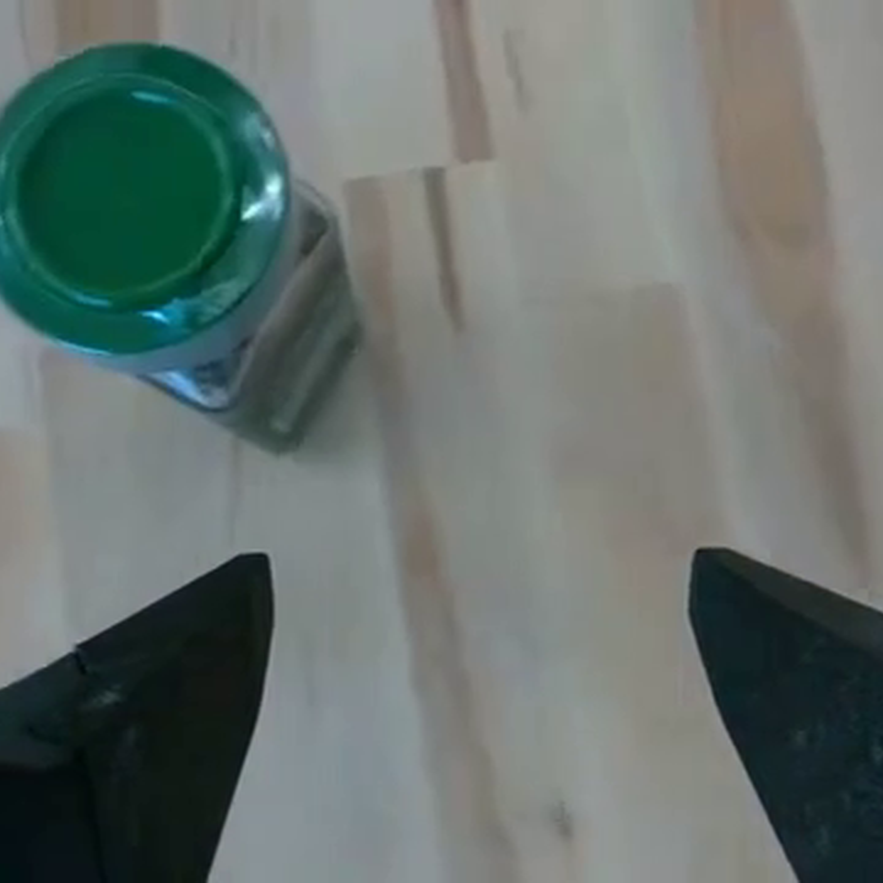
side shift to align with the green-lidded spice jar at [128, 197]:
4.6 cm left
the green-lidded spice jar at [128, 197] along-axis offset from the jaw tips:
1.2 cm
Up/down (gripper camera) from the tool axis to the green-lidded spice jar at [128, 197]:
up
